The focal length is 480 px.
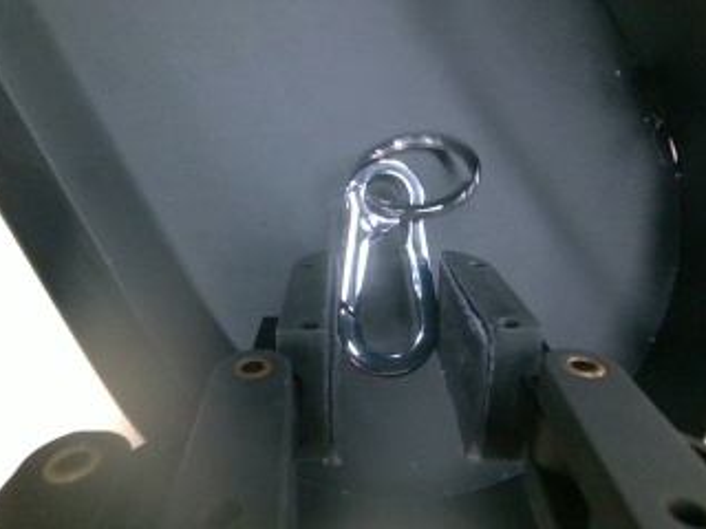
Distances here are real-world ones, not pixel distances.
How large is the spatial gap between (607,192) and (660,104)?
0.027 meters

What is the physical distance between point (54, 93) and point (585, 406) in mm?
138

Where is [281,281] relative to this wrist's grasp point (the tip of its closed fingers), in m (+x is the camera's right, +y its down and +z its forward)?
(-0.026, -0.002, 0.016)

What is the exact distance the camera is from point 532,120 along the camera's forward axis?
5.17 inches

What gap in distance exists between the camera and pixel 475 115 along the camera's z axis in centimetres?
13.0

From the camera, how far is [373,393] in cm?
13.1

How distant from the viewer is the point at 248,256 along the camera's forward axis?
127 mm

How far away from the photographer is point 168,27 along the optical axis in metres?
0.124

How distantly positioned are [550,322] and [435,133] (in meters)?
0.061

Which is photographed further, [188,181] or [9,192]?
[188,181]

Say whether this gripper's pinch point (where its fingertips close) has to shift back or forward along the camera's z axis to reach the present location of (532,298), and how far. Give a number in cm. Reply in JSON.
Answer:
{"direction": "forward", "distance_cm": 2.1}

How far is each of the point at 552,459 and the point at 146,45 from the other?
130 mm

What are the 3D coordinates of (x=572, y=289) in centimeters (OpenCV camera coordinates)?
(6.1, 0.7, 13.4)

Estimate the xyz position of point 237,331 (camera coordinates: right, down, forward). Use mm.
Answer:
(-31, 18, 128)

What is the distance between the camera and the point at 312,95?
0.127 m

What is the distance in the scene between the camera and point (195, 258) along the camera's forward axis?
4.97 inches

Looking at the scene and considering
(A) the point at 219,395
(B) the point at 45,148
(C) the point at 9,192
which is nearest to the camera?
(A) the point at 219,395

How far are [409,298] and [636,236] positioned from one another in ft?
0.231

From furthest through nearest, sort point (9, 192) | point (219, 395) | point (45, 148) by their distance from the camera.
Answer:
point (45, 148) > point (9, 192) > point (219, 395)

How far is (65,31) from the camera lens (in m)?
0.122

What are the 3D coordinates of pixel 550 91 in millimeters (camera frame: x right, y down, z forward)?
(54, -47, 131)

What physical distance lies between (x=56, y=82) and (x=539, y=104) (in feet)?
0.420

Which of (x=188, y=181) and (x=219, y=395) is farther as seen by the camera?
(x=188, y=181)

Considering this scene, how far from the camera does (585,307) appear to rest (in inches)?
5.28

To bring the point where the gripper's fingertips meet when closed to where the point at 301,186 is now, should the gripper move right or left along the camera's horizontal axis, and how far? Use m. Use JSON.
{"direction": "left", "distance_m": 0.021}

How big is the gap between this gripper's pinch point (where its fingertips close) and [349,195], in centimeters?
2.5
